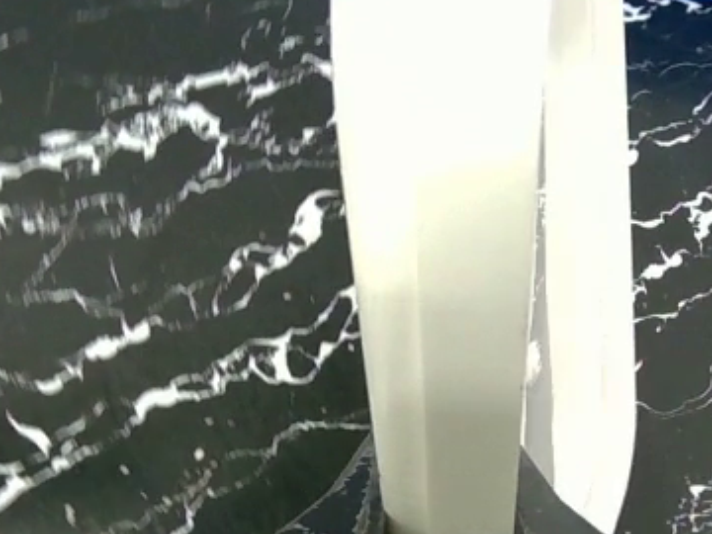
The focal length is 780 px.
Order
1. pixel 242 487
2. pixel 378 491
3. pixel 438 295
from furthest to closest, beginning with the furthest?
pixel 242 487 > pixel 378 491 > pixel 438 295

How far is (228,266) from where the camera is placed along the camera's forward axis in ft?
1.25

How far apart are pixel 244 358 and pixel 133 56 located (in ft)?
0.61

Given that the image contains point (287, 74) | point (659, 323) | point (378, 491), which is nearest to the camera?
point (378, 491)

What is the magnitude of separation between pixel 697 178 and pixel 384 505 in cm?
40.7

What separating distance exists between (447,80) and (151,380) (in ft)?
1.00

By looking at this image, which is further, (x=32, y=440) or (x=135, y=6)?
(x=135, y=6)

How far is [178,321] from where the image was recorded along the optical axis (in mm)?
364

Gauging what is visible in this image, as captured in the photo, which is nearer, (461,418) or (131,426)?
(461,418)

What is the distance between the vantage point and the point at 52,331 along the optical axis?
14.00 inches

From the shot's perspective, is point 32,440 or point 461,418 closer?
point 461,418

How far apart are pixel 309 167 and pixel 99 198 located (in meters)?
0.10

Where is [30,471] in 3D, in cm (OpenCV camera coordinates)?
(-13.1, 8.3, 32.3)

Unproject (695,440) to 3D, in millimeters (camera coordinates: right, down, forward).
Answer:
(167, 84, 358)

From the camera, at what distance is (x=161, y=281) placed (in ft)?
1.23

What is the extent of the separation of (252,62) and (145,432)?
216 millimetres

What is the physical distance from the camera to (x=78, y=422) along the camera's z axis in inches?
13.21

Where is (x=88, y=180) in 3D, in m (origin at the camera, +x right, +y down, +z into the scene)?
(-0.127, -0.040, 0.398)

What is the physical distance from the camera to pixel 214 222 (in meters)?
0.39

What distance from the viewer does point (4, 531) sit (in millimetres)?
310

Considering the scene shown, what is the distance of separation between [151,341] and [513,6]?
316 millimetres

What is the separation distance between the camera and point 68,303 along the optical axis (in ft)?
1.19

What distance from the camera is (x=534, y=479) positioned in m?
0.11
